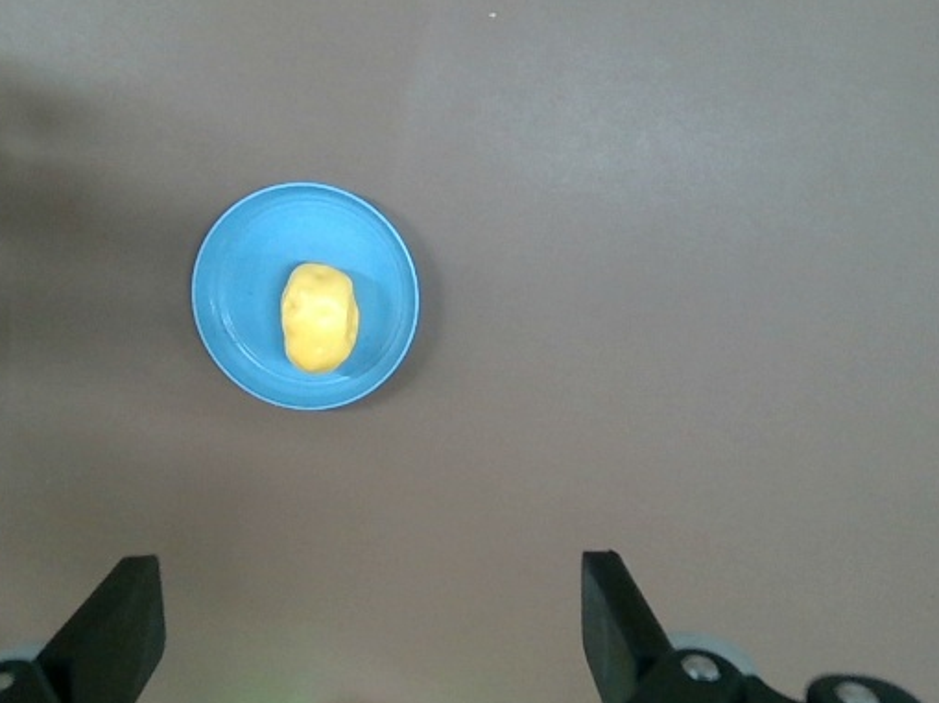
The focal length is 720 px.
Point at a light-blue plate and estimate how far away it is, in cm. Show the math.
Pixel: (281, 227)
Edge pixels: (192, 296), (417, 296)
Span in pixels = 417 − 192 = 225 px
Actual span ≈ 19.7 cm
Distance from the camera = focal length × actual span ÷ span in pixels = 720 × 19.7 ÷ 225 = 63.0 cm
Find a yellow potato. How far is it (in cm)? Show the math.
Pixel: (318, 307)
Edge pixels: (320, 264), (320, 371)
Span in pixels = 371 − 264 = 107 px
Actual span ≈ 8.9 cm
Distance from the camera = focal length × actual span ÷ span in pixels = 720 × 8.9 ÷ 107 = 59.9 cm
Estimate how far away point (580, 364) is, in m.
0.63
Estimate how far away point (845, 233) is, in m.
0.59
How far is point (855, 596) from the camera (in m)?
0.65
